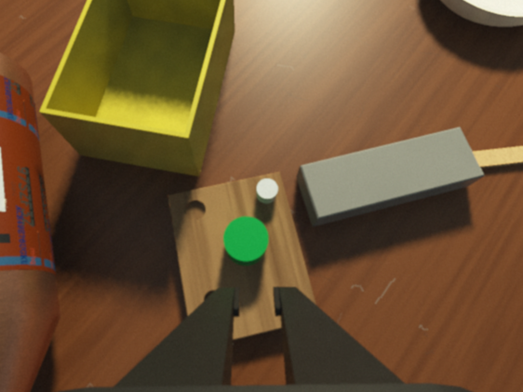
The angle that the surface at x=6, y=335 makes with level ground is 55 deg.
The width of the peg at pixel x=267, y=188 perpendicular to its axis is 0.5 inches.
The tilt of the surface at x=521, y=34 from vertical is 90 deg.
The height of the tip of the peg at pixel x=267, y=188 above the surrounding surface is 0.4 inches.
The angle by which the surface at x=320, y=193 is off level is 0 deg.
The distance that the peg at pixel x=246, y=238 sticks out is 0.6 inches.
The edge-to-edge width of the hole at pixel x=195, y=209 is 0.5 inches.
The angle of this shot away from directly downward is 18 deg.
